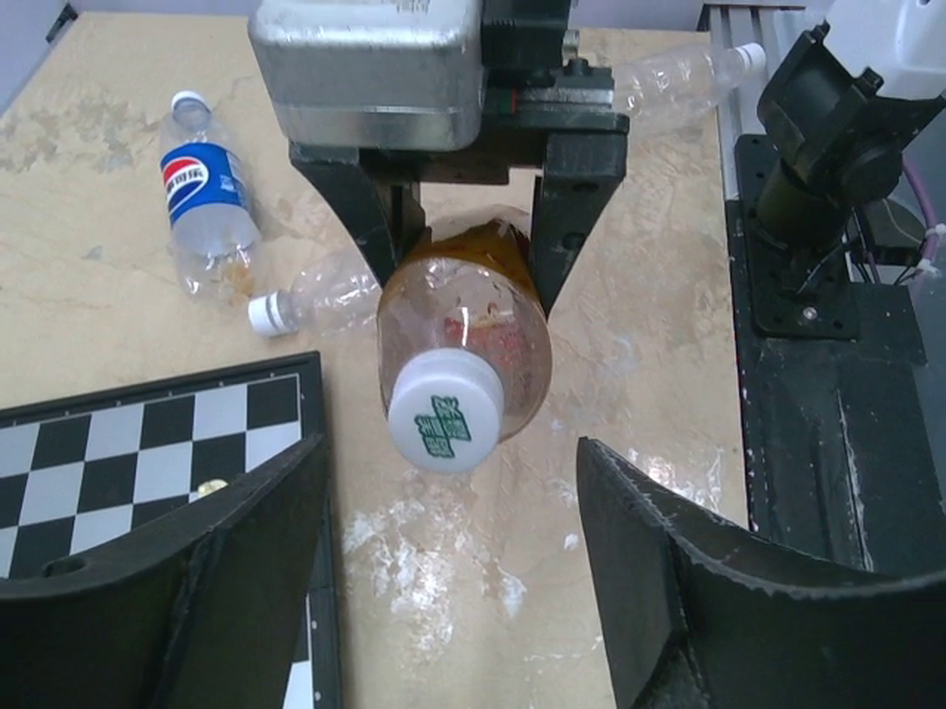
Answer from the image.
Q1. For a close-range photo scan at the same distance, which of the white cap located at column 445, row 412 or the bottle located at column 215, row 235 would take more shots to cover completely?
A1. The bottle.

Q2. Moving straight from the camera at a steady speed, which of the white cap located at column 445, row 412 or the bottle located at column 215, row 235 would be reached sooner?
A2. The white cap.

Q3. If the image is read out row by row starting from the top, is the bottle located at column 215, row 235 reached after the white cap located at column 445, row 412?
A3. No.

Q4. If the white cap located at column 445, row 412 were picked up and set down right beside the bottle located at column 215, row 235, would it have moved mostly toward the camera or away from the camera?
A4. Away from the camera.

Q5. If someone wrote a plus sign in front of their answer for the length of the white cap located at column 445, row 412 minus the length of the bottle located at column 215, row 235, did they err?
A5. Yes.

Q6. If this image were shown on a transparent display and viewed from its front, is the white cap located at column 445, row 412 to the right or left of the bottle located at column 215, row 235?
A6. Right.

